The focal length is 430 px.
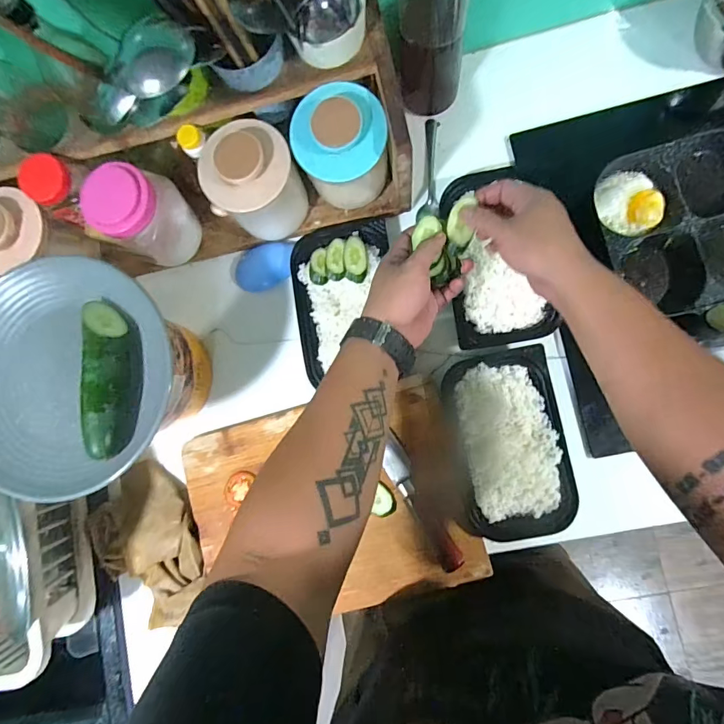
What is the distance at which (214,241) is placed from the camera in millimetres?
604

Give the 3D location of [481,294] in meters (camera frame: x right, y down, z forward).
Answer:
(0.155, -0.087, 0.555)

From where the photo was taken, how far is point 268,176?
0.480 meters

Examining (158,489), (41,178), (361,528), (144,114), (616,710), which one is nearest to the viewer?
(616,710)

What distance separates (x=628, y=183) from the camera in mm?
542

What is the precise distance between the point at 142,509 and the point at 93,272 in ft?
1.073

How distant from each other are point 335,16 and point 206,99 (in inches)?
6.52

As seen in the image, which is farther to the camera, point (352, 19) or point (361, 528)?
point (352, 19)

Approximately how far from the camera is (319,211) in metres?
0.589

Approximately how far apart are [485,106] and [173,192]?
436 mm

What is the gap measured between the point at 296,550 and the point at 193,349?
1.125ft

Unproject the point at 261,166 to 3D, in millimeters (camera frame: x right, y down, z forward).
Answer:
(-111, -217, 475)

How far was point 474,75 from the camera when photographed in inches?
23.62

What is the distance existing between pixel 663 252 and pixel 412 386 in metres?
0.357

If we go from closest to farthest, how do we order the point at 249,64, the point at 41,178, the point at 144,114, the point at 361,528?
1. the point at 361,528
2. the point at 144,114
3. the point at 249,64
4. the point at 41,178

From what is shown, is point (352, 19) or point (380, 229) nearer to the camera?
point (352, 19)

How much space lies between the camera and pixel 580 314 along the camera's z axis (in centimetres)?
37.6

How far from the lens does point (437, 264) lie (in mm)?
464

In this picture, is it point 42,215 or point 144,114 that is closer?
point 144,114

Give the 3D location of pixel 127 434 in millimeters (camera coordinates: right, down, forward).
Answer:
(-232, 72, 423)

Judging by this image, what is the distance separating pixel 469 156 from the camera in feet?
1.937

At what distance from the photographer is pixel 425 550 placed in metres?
0.522

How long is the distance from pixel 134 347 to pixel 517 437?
446 mm
